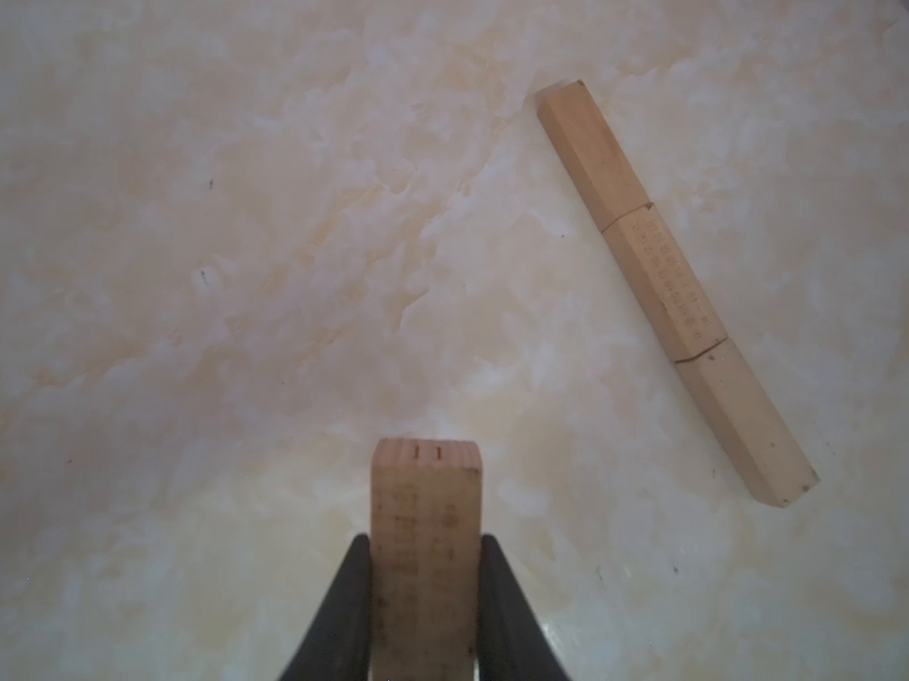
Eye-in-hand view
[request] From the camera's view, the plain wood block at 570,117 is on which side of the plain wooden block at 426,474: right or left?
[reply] right
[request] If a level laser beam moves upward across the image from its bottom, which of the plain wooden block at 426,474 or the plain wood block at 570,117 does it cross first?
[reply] the plain wooden block
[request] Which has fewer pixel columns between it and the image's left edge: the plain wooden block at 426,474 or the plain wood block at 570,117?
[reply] the plain wooden block
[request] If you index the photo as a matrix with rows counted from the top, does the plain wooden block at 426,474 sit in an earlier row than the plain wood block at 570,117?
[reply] no
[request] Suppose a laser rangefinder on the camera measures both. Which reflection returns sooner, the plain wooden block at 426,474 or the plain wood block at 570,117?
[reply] the plain wooden block
